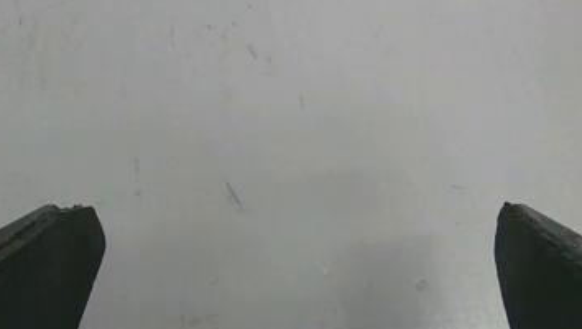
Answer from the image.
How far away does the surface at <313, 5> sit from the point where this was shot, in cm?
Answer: Approx. 22.8 centimeters.
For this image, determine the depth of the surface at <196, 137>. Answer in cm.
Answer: Approx. 21.4 centimeters.
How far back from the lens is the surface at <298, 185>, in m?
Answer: Approx. 0.210 meters.
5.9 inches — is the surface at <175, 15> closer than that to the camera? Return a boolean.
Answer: False
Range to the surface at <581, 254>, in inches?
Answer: Approx. 4.4 inches.
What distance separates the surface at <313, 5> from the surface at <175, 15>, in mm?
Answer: Approx. 44 millimeters.
